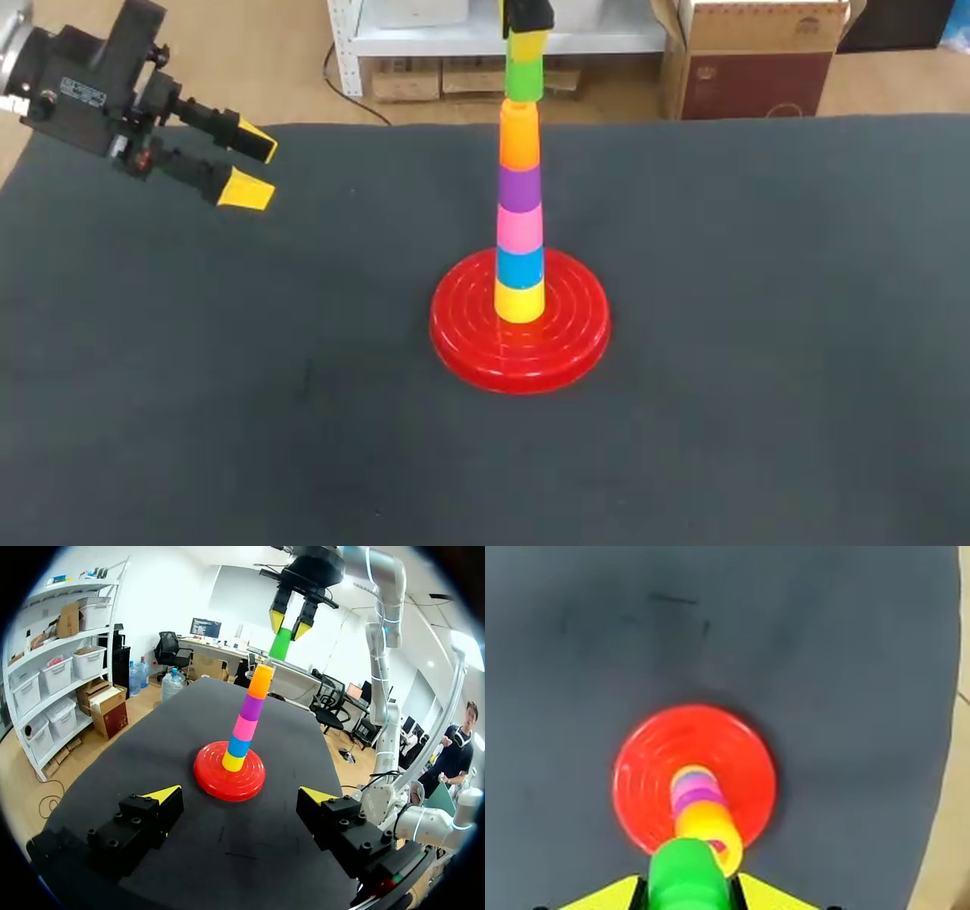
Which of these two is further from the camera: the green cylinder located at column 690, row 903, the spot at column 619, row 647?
Probably the spot at column 619, row 647.
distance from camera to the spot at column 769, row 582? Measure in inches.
17.1 inches from the camera.
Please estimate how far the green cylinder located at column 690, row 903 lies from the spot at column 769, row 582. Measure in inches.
Around 15.7 inches, point to point.
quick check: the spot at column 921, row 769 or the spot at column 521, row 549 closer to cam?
The nearer one is the spot at column 521, row 549.
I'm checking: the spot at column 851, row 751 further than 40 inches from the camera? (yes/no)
No.
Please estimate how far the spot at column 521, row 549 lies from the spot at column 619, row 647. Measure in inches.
About 7.6 inches, straight-line.
